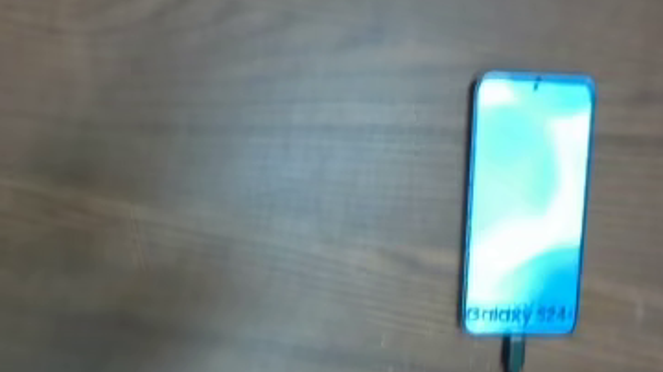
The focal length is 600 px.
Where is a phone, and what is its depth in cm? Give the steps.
Pixel: (533, 107)
Opposite edges: (520, 334), (534, 73)
Span in the image = sqrt((534 - 520)**2 + (334 - 73)**2) = 261 px
Real span ~ 15.9 cm
Distance = focal length * real span / span in the image = 600 * 15.9 / 261 = 36.6 cm
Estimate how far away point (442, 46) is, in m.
0.357
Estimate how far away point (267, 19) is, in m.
0.346
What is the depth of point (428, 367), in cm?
37.9
